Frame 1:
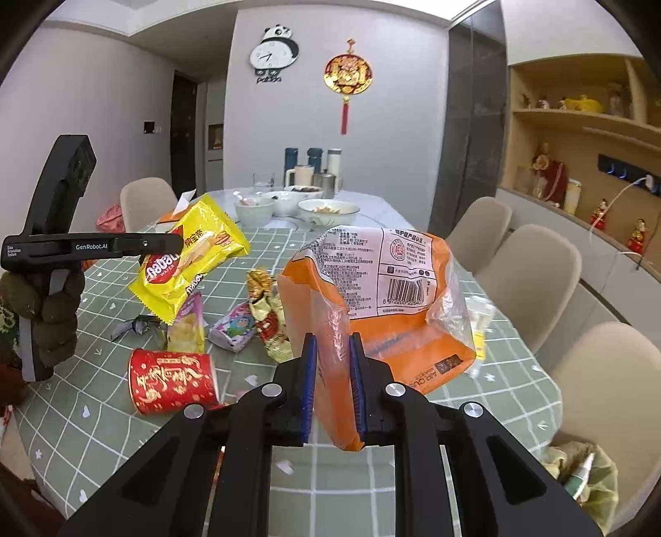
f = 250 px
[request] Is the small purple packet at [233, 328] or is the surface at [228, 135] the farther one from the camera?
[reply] surface at [228, 135]
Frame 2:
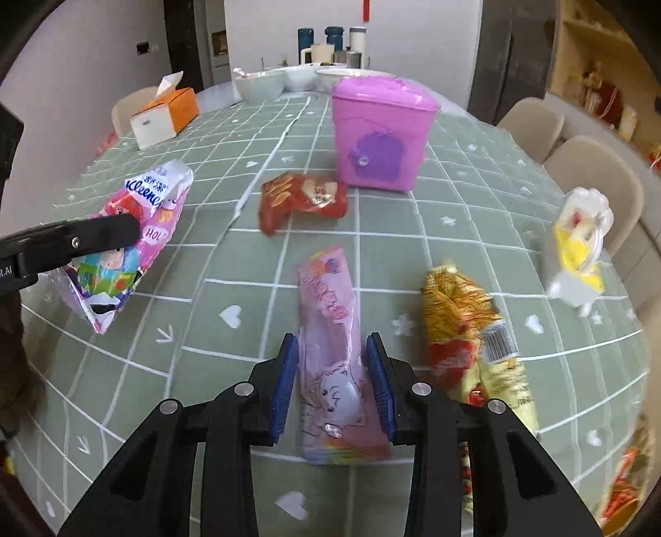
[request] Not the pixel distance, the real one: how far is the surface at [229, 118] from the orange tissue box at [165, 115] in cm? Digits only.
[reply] 12.2
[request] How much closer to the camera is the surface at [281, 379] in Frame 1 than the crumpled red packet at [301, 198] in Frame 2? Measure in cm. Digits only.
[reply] 8.2
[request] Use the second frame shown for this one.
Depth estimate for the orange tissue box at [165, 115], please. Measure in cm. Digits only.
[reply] 30.0
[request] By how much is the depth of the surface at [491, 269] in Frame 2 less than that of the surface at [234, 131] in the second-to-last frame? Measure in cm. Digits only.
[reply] 154.6
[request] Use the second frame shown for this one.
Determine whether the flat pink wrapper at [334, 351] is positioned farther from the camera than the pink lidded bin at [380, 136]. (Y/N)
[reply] N.
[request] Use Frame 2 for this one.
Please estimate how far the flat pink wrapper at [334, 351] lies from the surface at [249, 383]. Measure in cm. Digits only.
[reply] 4.5
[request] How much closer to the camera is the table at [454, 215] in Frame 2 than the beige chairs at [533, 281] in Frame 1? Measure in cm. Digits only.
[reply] 48.5
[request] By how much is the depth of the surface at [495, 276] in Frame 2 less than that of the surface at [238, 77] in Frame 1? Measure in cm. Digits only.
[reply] 131.7
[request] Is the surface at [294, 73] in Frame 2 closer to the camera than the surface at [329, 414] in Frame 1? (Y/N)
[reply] N.
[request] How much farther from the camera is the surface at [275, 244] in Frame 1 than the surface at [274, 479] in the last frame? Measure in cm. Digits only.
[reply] 49.2
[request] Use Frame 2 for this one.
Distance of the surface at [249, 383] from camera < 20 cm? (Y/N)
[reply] Y.
